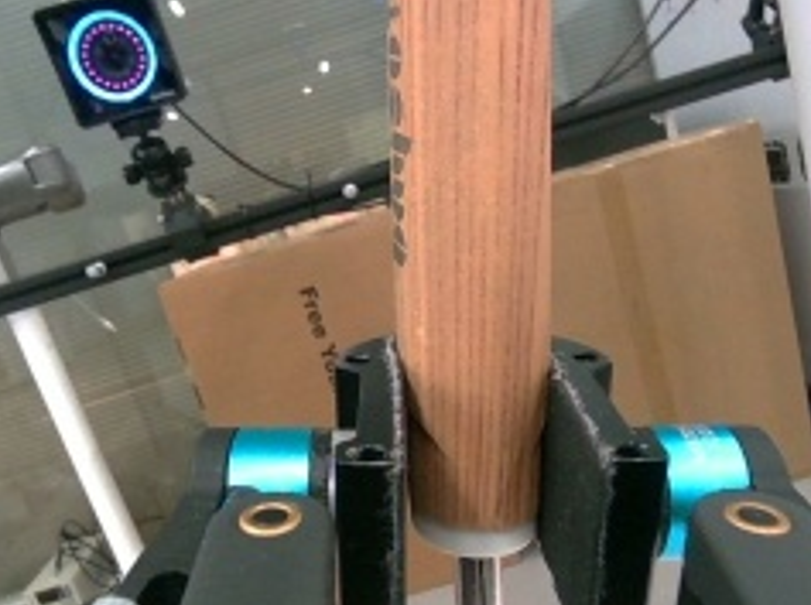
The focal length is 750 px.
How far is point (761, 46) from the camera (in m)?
1.003
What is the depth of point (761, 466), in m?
0.081
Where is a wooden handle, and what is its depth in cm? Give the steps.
Position in the image: (467, 8)
Edges: (398, 261), (549, 261)
Apparent size = 549 - 398 = 151 px
Physical size ~ 1.8 cm
Depth = focal length * physical size / apparent size = 750 * 1.8 / 151 = 8.9 cm
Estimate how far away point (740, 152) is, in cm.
168.4
